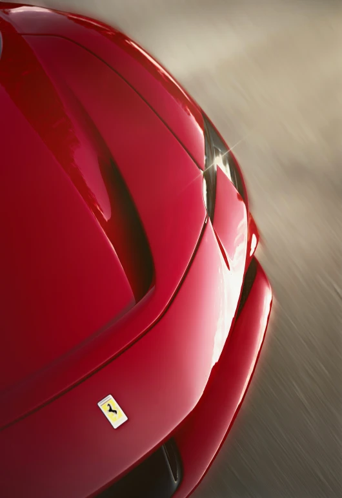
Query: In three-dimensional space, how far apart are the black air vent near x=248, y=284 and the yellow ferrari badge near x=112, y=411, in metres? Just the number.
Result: 0.7
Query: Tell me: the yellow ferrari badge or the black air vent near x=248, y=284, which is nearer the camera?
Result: yellow ferrari badge
